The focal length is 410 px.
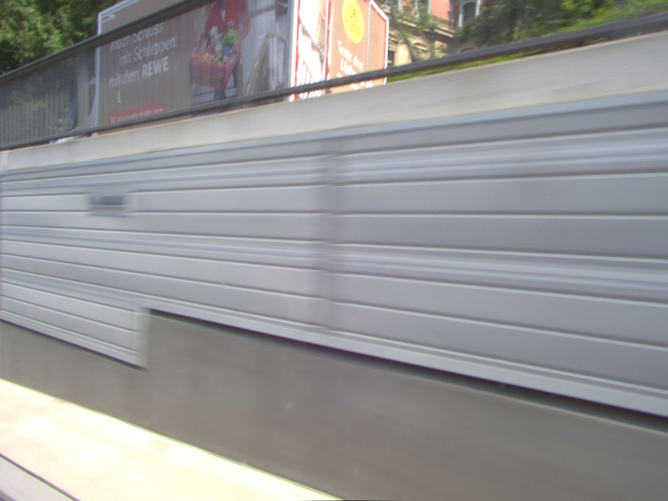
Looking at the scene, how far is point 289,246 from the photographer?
2.66 meters

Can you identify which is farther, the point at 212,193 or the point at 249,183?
the point at 212,193

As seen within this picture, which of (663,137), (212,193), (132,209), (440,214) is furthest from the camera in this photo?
(132,209)

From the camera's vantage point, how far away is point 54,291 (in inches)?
177

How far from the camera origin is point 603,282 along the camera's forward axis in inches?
67.6

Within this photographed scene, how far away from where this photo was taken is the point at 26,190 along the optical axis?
4.85 meters

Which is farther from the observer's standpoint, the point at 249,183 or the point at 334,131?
the point at 249,183

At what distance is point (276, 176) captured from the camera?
8.97ft

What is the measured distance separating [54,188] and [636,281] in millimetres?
5126

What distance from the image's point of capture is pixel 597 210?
1.72m

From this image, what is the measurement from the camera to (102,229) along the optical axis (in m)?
3.96

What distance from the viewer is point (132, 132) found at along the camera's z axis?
3760 millimetres

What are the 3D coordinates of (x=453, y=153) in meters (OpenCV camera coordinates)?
(0.61, -0.47, 2.07)

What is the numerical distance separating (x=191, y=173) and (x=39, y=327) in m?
2.99

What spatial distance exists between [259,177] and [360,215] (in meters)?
0.83

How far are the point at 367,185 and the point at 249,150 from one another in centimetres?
99

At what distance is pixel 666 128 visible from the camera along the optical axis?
160 cm

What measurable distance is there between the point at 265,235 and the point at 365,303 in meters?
0.86

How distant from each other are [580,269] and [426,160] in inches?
34.9

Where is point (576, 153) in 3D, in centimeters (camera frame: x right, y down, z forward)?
(107, -41, 178)

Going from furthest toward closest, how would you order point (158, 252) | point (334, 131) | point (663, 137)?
point (158, 252) > point (334, 131) > point (663, 137)

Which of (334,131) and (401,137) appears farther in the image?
(334,131)

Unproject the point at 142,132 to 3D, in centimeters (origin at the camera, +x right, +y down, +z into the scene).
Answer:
(-167, -99, 367)
